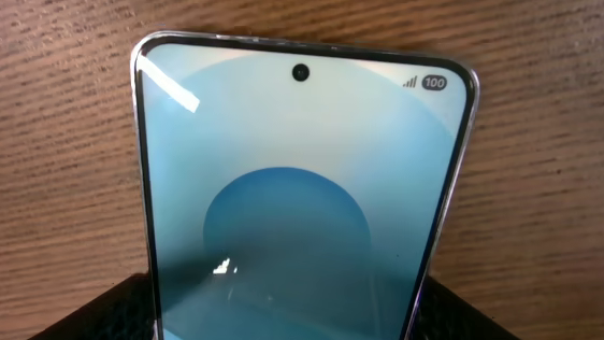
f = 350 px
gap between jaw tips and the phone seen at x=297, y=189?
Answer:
about 3.3 centimeters
